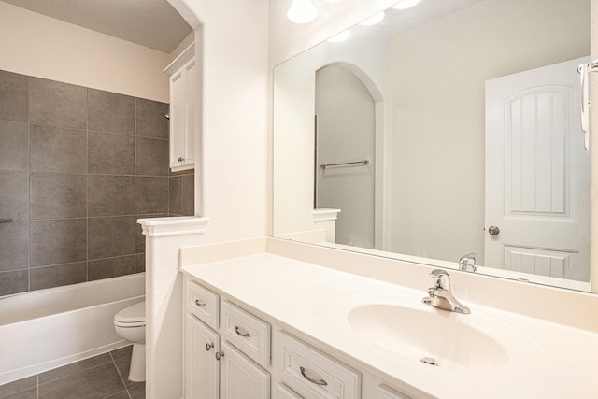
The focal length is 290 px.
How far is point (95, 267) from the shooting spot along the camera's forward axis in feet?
8.90

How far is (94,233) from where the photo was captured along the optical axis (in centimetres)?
271

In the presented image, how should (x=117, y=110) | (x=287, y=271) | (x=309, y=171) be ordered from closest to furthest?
(x=287, y=271) → (x=309, y=171) → (x=117, y=110)

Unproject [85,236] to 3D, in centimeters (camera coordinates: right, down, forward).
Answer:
(-196, 34, 266)

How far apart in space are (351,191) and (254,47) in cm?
113

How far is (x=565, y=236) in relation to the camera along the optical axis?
2.93ft

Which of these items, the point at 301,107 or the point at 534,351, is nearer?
the point at 534,351

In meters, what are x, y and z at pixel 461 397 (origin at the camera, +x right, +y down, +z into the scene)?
(0.30, 0.37, 0.54)

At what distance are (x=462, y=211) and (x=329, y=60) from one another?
1.08 metres

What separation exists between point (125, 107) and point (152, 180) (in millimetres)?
758

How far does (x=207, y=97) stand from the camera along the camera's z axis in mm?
1615

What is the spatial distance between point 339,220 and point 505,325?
858 mm

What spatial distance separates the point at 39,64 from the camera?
2.43 m

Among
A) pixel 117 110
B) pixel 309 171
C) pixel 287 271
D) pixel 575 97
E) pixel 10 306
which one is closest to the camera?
pixel 575 97

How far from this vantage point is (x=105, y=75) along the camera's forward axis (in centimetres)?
275

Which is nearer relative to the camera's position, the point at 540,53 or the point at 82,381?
the point at 540,53

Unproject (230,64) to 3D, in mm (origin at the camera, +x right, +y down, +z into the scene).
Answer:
(-409, -806, 1722)

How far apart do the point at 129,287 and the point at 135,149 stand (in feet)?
4.49

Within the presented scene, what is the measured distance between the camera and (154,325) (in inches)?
57.9

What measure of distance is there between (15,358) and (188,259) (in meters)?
1.52

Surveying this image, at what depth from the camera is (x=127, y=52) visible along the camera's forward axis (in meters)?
2.88

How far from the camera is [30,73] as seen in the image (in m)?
2.39

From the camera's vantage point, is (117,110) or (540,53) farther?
(117,110)
